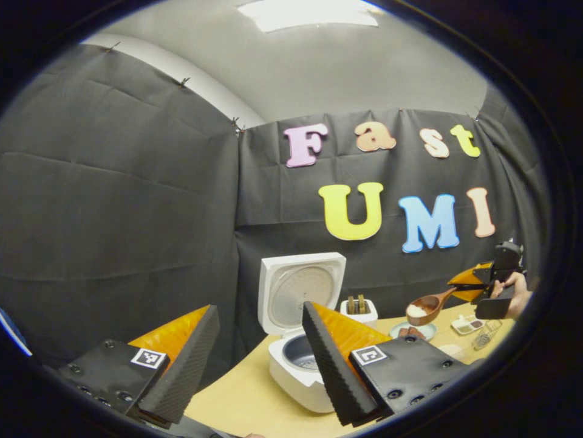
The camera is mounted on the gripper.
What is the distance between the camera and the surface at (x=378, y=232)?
Roughly 92.2 cm
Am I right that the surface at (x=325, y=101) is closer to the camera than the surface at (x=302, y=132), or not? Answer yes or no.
No
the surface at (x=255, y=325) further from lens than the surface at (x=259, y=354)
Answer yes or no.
Yes
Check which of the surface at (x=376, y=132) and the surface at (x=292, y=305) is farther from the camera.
The surface at (x=376, y=132)
